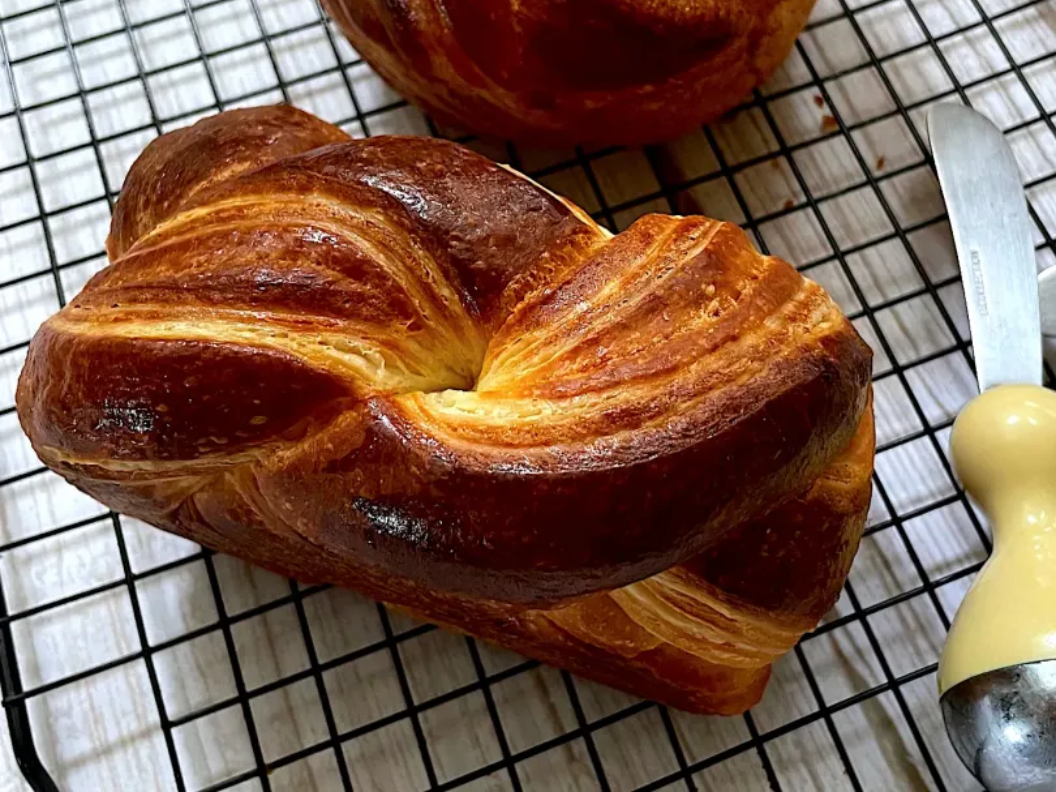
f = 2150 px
Operator: Distance from the knife handle near column 1041, row 546 to the stainless steel knife blade near column 990, row 243, in metres? Number only.
Robot: 0.072
Operator: If I'm looking through this camera, how far away is the bread loaf in background near column 467, row 401, in metres? Number only.
Robot: 0.374
Operator: Now find how far the spot at pixel column 309, row 401 is from the bread loaf in background near column 467, row 401. Report lengths in metres. Number only.
Robot: 0.027
